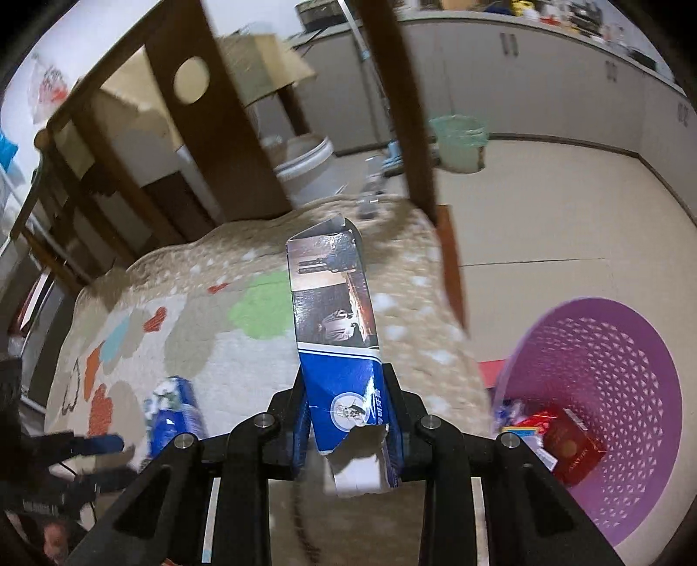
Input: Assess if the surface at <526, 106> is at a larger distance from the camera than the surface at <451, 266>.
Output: yes
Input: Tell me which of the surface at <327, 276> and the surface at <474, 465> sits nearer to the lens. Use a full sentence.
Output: Comparing the surface at <327, 276> with the surface at <474, 465>, the nearer to the camera is the surface at <474, 465>.
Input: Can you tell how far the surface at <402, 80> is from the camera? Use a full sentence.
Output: The camera is separated from the surface at <402, 80> by 140 mm.
